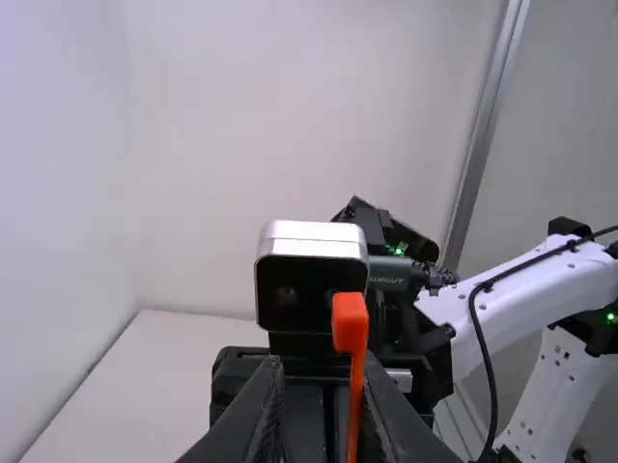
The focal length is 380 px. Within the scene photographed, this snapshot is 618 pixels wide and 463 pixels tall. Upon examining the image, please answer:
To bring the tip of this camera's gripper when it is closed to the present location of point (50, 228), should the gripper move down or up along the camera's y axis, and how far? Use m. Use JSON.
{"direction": "up", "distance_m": 0.046}

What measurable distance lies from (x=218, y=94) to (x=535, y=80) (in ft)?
2.26

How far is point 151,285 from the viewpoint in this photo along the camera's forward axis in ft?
3.27

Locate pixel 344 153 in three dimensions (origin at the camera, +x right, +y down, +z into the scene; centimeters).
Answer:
(6.2, -18.9, 87.7)

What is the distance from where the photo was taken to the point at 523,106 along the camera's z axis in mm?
825

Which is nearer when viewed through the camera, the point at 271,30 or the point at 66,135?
the point at 66,135

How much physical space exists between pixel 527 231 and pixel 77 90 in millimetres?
1019

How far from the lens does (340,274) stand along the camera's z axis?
5.68 inches

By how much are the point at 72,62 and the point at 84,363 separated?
58.2 centimetres

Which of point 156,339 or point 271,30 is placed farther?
point 156,339

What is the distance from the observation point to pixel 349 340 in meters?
0.08

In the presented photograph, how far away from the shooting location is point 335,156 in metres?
0.88

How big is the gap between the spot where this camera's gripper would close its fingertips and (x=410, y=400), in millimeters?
112

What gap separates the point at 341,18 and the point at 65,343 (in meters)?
0.84

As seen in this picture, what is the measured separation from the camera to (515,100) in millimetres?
821

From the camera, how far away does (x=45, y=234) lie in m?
0.62

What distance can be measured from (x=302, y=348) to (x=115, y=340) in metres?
0.89

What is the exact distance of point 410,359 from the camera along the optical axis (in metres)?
0.18

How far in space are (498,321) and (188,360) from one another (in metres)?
0.72

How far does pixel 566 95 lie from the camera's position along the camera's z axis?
0.81m

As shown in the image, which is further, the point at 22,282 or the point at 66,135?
the point at 66,135

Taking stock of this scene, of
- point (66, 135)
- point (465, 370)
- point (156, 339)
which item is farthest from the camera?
point (156, 339)

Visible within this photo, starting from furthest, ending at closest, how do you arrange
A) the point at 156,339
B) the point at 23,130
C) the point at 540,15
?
1. the point at 156,339
2. the point at 540,15
3. the point at 23,130

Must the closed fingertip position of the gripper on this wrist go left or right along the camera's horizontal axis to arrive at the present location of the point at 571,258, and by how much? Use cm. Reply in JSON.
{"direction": "right", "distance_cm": 22.7}

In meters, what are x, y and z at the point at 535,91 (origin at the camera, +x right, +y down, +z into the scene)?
(0.475, -0.314, 0.813)

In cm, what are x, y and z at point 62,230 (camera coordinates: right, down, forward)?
(-45.1, -0.9, 66.0)

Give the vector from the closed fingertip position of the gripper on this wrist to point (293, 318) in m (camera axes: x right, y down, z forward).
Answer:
(-0.011, 0.001, 0.064)
